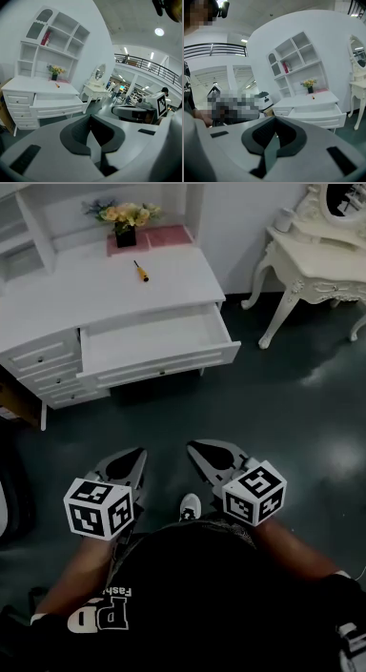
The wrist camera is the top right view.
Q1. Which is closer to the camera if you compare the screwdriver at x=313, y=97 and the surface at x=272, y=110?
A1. The screwdriver at x=313, y=97.

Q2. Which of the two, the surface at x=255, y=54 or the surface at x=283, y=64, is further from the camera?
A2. The surface at x=255, y=54.

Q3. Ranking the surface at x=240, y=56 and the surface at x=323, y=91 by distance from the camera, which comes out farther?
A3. The surface at x=240, y=56.

